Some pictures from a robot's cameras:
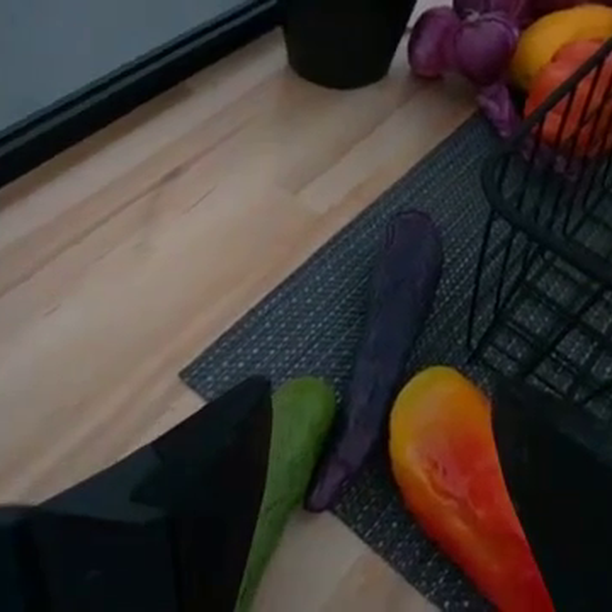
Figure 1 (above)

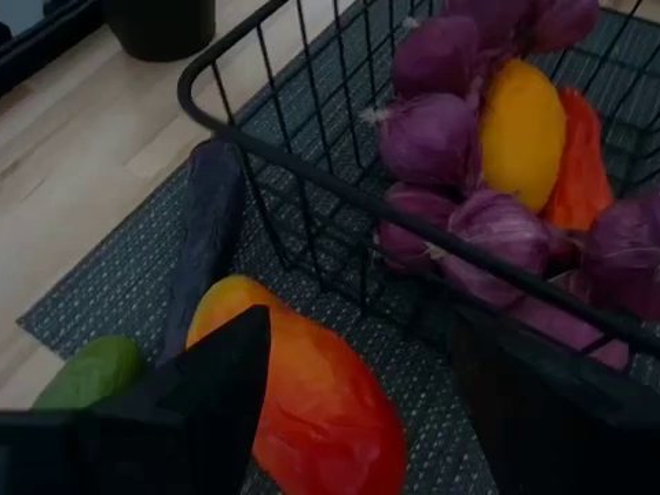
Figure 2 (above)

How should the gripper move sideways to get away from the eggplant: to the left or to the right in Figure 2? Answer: right
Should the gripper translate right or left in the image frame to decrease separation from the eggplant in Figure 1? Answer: right
